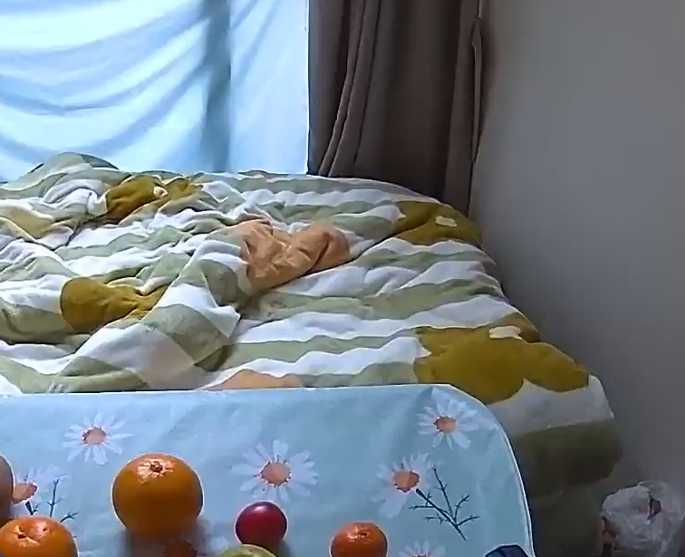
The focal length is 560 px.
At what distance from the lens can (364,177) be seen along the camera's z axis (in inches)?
60.83

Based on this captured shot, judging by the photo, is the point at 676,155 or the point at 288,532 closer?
the point at 288,532

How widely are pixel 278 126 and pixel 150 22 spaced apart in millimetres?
479

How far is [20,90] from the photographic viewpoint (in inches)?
52.73

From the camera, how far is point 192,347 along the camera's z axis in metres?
0.726

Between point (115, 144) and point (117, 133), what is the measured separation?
0.110 ft

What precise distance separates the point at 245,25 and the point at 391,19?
0.405 m

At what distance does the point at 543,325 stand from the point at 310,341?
57.9 cm

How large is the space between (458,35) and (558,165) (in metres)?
0.500

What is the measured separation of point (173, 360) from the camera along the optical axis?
0.692 m

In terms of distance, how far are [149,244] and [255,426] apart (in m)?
0.704

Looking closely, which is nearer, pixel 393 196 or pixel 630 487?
pixel 630 487

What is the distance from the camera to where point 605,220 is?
3.080 ft

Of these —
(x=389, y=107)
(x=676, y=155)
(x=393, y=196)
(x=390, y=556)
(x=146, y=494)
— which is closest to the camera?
(x=146, y=494)

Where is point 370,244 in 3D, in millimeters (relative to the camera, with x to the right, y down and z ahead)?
(55, -68, 1093)

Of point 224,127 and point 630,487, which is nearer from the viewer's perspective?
point 630,487

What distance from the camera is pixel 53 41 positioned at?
1.309m

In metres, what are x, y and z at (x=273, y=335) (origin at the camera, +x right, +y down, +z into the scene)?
(-0.105, 0.087, 0.841)

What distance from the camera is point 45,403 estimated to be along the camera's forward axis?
0.414 metres

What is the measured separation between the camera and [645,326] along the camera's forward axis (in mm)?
830

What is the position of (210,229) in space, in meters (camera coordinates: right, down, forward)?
(-0.254, -0.100, 1.074)

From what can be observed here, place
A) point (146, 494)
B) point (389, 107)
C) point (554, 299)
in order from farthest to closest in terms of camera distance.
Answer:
point (389, 107), point (554, 299), point (146, 494)

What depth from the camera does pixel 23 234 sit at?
0.948 m
